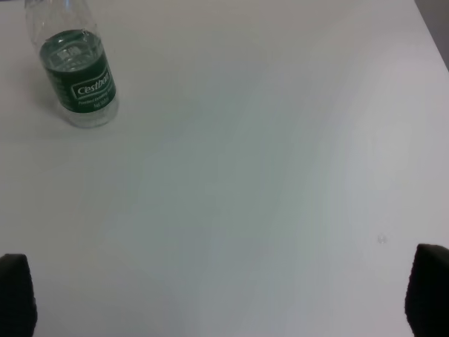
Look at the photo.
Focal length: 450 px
How far is the bottle at pixel (76,77) from the end of the gripper fingers, in cm? Tell me briefly.
I estimate 34.0 centimeters.
